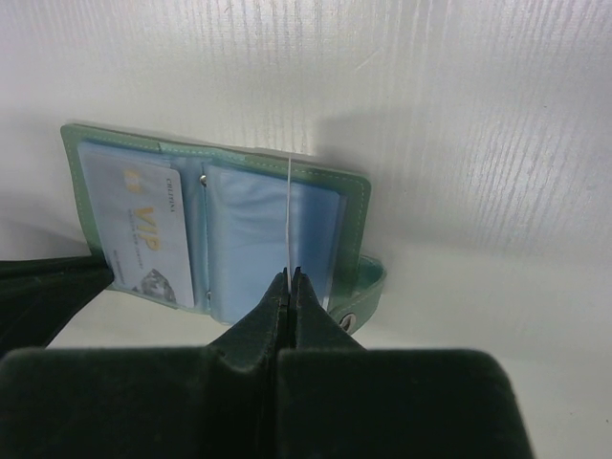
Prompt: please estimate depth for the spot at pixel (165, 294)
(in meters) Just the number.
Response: 0.220

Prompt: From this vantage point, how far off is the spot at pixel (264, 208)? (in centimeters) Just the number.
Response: 17.2

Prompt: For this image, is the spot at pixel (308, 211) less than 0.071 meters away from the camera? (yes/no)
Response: no

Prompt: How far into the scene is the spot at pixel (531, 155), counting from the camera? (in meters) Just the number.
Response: 0.145

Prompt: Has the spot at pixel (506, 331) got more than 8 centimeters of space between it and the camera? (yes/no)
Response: yes

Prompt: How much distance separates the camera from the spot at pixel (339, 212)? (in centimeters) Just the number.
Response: 16.5

